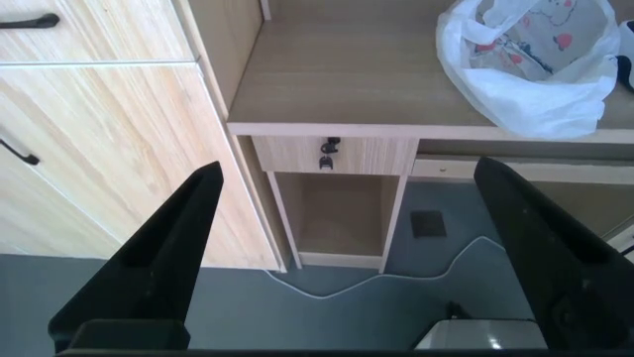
From the bag near 536,68, how far is the keyed drawer near 327,154?
~39.6 centimetres
i need the depth for the keyed drawer near 327,154
~59.0 centimetres
Which one's nearer, the bag near 536,68 or pixel 553,92?
pixel 553,92
Tell me by how much pixel 354,259 is farther from the camera than pixel 212,106.
~52.0 centimetres
